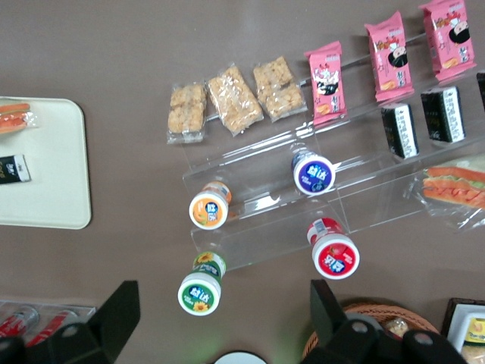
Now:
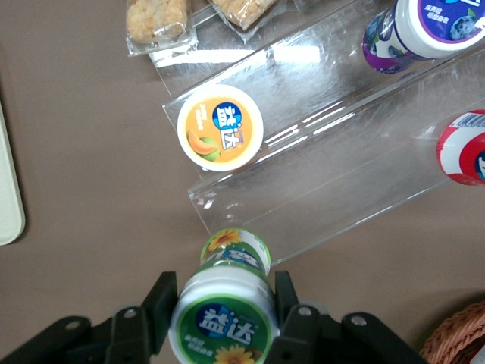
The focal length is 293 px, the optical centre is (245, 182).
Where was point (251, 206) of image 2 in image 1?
[219, 242]
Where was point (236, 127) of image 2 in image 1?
[214, 212]
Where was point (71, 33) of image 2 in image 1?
[132, 112]
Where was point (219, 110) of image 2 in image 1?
[208, 204]
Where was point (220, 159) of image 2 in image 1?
[206, 225]
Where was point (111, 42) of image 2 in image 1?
[155, 120]
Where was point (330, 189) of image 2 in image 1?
[257, 240]
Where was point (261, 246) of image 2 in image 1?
[221, 262]
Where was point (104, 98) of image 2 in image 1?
[147, 152]
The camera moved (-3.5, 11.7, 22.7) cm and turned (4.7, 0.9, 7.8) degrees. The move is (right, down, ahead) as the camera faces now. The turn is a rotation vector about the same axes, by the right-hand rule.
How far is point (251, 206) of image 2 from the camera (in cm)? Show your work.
Same point in image 1: (219, 242)
Lens distortion: small
With the camera's turn undone = (219, 242) rotated by (-4.7, -0.9, -7.8) degrees = (224, 271)
Shift in y = 271 - 206 = 65 px
Pixels from centre = 271 - 182 = 89 px
Depth = (focal length * move down - pixels from centre * move ahead) / shift = (293 * 11.7 - 89 * 22.7) / 65 = (3428.1 - 2020.3) / 65 = 1407.8 / 65 = 21.7 cm
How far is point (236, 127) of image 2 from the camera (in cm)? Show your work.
Same point in image 1: (214, 212)
Lens distortion: small
With the camera's turn undone = (214, 212) rotated by (-4.7, -0.9, -7.8) degrees = (215, 241)
Shift in y = 241 - 127 = 114 px
Pixels from centre = 241 - 182 = 59 px
Depth = (focal length * move down - pixels from centre * move ahead) / shift = (293 * 11.7 - 59 * 22.7) / 114 = (3428.1 - 1339.3) / 114 = 2088.8 / 114 = 18.3 cm
